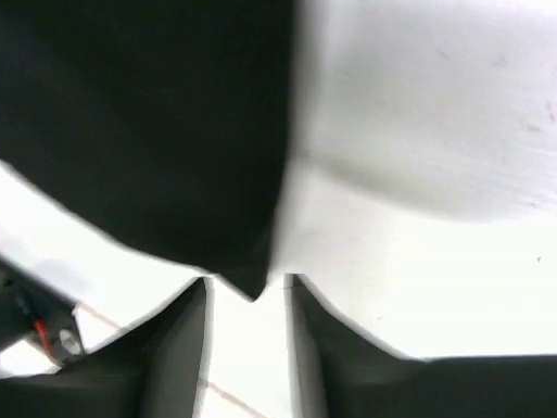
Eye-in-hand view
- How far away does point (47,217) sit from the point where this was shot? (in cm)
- about 36.1 centimetres
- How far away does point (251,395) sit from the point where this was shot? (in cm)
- about 29.2 centimetres
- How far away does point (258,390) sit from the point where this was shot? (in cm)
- about 28.5 centimetres
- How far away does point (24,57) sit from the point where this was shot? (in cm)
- about 24.2 centimetres
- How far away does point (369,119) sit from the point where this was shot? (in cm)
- about 17.5 centimetres
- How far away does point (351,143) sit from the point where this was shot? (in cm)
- about 18.3 centimetres
